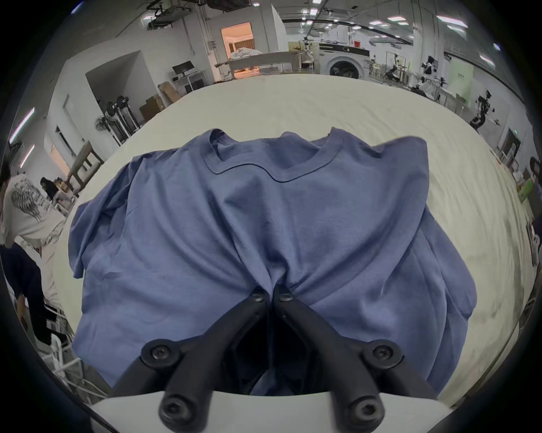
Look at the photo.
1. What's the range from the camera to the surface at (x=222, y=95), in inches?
16.9 in
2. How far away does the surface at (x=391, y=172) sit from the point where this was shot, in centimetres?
17.5 cm
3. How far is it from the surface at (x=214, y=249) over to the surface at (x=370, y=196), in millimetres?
188 mm
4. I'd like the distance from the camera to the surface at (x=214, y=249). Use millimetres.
164 mm
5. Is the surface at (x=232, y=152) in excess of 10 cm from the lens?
yep
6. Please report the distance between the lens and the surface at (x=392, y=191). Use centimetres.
16.4 cm
